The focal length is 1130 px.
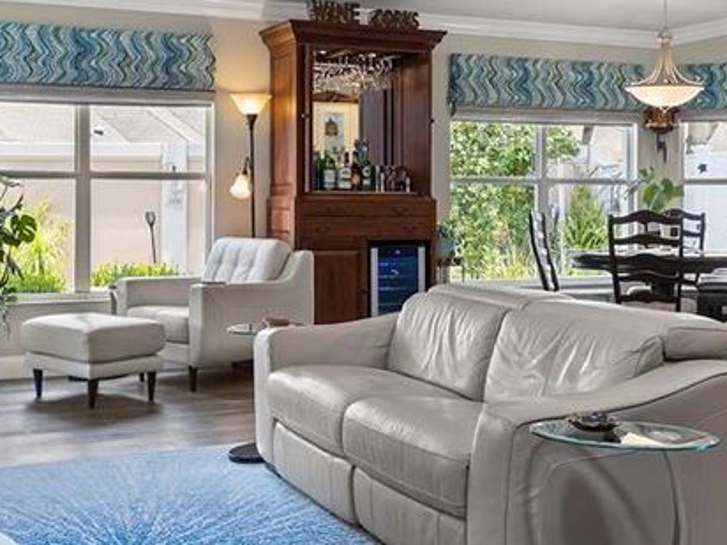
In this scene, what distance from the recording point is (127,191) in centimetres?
745

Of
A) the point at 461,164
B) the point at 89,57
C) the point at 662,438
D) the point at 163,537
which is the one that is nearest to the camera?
the point at 662,438

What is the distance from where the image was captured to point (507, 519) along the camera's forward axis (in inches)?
119

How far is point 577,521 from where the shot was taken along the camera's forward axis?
10.1ft

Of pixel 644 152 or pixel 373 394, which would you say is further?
pixel 644 152

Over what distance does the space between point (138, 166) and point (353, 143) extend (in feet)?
5.03

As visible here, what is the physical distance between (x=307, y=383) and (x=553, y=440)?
156cm

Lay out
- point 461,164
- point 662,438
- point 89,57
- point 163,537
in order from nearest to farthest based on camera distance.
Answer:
point 662,438
point 163,537
point 89,57
point 461,164

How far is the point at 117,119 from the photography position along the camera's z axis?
24.2 feet

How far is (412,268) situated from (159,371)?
2.01 meters

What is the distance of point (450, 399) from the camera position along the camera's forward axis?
3942 millimetres

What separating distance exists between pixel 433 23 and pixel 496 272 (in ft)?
6.52

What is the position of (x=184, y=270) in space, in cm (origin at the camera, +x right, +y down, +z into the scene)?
(-122, -2, 767)

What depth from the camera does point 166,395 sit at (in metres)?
6.47

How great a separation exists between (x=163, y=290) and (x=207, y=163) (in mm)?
966

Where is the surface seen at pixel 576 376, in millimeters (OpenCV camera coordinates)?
(669, 324, 3590)

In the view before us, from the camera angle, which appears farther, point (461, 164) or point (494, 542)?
point (461, 164)

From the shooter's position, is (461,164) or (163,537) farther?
(461,164)

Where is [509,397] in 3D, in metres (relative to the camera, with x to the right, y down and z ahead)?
(0.49, 0.42, 3.85)

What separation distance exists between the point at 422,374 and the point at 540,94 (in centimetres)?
471

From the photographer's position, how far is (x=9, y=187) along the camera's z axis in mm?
7047

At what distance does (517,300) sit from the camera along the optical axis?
13.7 ft

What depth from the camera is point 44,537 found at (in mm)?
3787
